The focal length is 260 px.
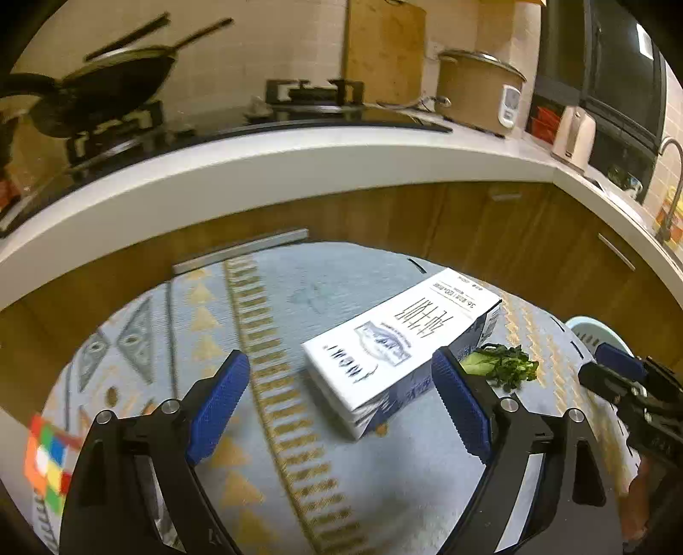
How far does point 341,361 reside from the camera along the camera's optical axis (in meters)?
0.139

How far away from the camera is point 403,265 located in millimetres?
249

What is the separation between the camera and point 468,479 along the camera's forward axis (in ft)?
0.392

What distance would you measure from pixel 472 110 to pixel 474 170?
0.387 m

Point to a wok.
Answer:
(111,85)

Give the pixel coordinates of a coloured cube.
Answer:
(44, 458)

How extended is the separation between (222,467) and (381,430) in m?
0.105

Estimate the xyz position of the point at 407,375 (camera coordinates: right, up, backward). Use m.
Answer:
(0.035, -0.049, -0.130)

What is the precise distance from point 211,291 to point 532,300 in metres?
0.858

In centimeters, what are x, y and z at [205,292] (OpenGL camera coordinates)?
(-12.0, -0.8, -21.1)

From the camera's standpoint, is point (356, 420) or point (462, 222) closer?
point (356, 420)

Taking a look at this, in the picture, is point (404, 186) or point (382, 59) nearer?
point (404, 186)

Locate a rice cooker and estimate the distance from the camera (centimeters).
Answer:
(478, 93), 49.0 centimeters

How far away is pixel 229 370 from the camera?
3.67 inches

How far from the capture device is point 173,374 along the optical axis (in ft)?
0.527

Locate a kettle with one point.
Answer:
(575,132)

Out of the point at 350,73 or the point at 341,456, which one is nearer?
the point at 341,456

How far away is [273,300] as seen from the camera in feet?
0.701

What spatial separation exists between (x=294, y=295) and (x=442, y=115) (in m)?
0.712

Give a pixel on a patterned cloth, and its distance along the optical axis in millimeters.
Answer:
(272, 306), 210 millimeters

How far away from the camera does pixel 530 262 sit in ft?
2.147

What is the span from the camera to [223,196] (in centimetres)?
20.2

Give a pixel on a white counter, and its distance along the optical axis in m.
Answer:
(256, 170), 0.202 m
